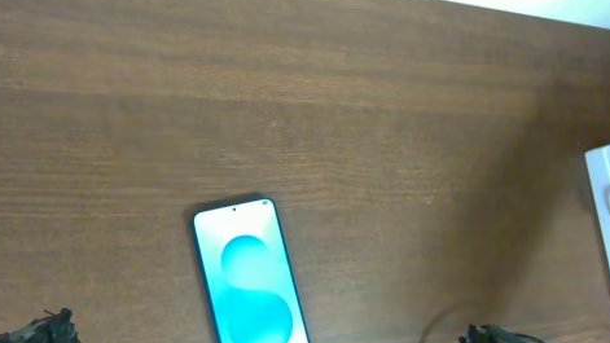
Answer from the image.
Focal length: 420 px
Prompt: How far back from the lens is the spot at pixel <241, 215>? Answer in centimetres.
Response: 35.6 centimetres.

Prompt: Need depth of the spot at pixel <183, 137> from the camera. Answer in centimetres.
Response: 36.4 centimetres.

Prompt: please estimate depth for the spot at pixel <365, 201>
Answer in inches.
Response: 16.6 inches.

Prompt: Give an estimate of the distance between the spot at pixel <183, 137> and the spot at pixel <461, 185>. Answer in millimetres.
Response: 304 millimetres.

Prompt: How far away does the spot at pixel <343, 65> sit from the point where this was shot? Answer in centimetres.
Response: 45.3 centimetres.

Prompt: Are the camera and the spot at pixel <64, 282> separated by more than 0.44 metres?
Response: Nope.

